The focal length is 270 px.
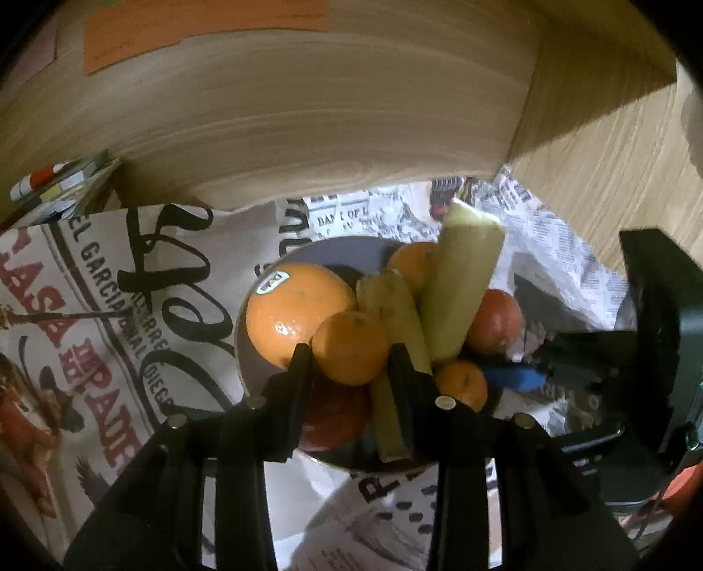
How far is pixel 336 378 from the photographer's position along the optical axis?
0.11m

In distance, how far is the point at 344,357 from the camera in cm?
10.3

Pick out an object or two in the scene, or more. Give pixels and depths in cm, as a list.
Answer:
- bowl (308, 255): 22.4 cm
- small mandarin (350, 347): 10.4 cm

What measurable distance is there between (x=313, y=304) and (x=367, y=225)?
180mm

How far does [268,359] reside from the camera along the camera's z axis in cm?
14.6

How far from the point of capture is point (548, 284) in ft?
0.85

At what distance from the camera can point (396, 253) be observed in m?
0.20

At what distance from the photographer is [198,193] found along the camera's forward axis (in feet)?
0.69

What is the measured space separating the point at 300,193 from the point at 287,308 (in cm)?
16.9

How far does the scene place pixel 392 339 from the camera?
0.13 metres

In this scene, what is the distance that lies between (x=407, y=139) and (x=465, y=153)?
10.7 centimetres

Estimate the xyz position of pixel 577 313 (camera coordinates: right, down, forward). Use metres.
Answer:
(0.268, 0.036, 0.235)

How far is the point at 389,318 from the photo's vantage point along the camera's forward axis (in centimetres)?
14.0

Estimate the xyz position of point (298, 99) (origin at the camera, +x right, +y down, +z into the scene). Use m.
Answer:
(-0.046, -0.160, 0.192)

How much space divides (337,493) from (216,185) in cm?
25.9

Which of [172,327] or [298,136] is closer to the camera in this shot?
[172,327]
